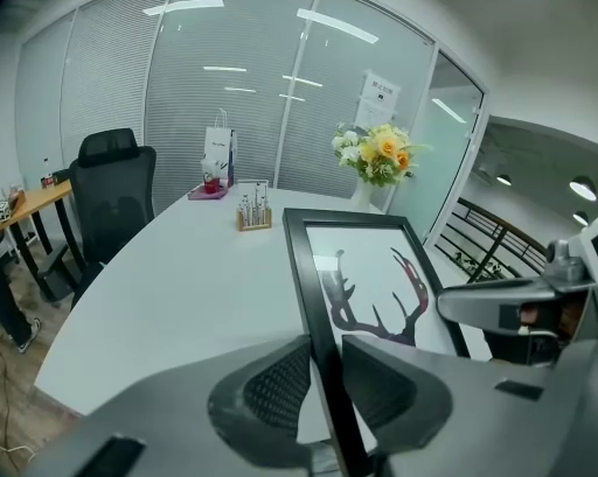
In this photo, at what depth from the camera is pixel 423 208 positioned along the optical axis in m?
1.981

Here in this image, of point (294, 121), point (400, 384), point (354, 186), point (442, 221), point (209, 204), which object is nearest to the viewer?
point (400, 384)

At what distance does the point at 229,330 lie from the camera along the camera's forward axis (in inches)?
9.67

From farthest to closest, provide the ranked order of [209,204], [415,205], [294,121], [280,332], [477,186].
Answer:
[477,186] > [415,205] > [294,121] > [209,204] > [280,332]

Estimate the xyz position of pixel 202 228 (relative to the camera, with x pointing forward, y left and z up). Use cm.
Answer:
(50.0, 28.5, 3.2)

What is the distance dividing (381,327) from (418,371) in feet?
0.234

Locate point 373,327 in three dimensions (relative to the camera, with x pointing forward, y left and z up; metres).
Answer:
(0.115, -0.054, -0.067)

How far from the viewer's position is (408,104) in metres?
1.161

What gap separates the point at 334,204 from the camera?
34.92 inches

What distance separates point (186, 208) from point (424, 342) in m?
0.744

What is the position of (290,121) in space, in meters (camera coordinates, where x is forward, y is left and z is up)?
(1.209, 0.086, 0.882)

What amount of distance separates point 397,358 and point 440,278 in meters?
0.543

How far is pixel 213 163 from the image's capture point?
66.7 centimetres

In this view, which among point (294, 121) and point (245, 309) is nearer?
point (245, 309)

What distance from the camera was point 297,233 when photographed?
14.1cm

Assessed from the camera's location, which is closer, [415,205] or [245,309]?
[245,309]

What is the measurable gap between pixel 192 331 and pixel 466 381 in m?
0.309

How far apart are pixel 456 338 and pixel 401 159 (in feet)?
1.167

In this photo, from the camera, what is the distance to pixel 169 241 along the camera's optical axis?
0.416 m

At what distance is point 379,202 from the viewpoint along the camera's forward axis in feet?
5.384

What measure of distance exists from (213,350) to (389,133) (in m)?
0.536

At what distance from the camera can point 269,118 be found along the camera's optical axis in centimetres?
118.7
